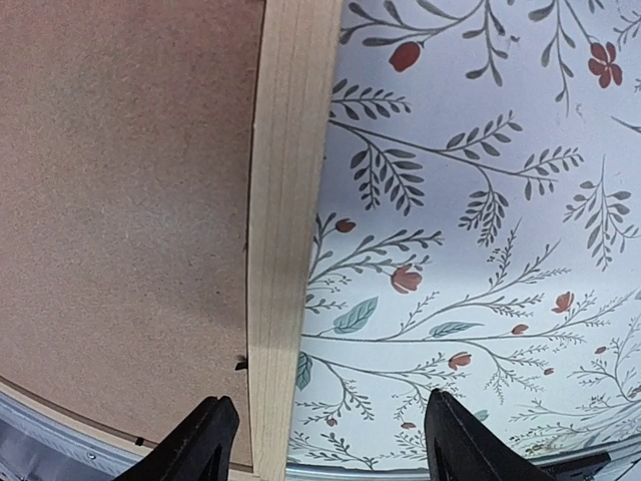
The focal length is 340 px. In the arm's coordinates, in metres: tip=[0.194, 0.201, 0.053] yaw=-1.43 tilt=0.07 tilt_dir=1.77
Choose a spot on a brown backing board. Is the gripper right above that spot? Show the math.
Brown backing board: at (127, 95)
Spot straight below the gripper: (333, 316)
Gap right in the image ≈ -0.058 m
Gap up in the image ≈ 0.091 m
Image right, in the arm's axes = (cos(yaw), sin(yaw)) = (cos(-1.43), sin(-1.43)) = (0.140, -0.990)
Image up, in the arm's axes = (-sin(yaw), cos(yaw)) = (0.990, 0.140)
Move = gap right × image right + gap up × image up = -0.058 × (0.140, -0.990) + 0.091 × (0.990, 0.140) = (0.082, 0.070) m
Target = tip + move = (0.194, 0.201) + (0.082, 0.070) = (0.276, 0.271) m
Length of the move = √(0.082² + 0.070²) = 0.108 m
Lined up (within 0.02 m)? 0.108 ≥ 0.02, so no
